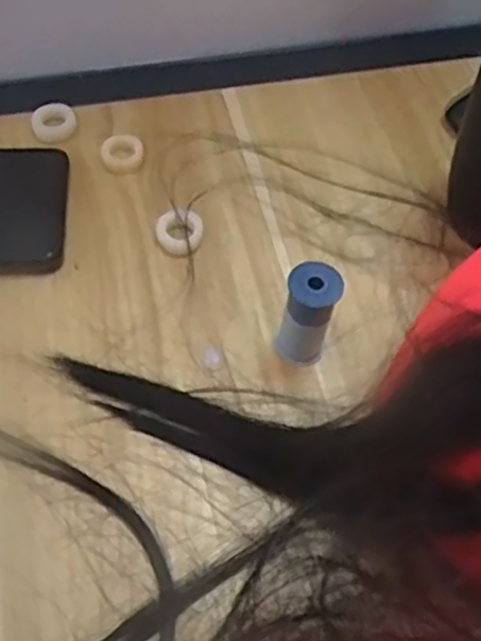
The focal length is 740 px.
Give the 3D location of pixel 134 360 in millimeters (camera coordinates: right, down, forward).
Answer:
(-47, 17, 329)

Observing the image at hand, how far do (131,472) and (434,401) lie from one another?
0.13 m

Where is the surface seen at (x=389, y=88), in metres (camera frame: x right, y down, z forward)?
(0.087, -0.136, 0.434)

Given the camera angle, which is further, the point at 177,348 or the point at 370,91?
the point at 370,91

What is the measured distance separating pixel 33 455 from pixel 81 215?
4.85 inches

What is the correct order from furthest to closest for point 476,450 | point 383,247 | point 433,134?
point 433,134, point 383,247, point 476,450

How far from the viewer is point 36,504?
0.964 feet

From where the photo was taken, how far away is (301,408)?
0.32 m

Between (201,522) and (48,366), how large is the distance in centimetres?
9.7

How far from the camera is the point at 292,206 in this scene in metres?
0.38

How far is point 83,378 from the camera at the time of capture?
0.32 meters

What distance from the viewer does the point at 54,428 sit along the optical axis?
0.31m

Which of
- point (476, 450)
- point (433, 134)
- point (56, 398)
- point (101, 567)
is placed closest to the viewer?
point (476, 450)

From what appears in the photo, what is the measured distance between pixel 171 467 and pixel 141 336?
0.06 meters

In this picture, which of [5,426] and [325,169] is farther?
[325,169]

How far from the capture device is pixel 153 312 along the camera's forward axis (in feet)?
1.10

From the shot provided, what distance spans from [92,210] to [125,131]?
0.186ft

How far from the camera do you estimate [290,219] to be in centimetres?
37.5

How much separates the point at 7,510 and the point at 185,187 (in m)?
0.17

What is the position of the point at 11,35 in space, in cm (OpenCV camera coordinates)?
(-11.8, -14.7, 37.4)

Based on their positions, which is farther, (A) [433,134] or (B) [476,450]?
(A) [433,134]

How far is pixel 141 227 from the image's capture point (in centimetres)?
35.7

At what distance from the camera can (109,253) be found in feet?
1.16
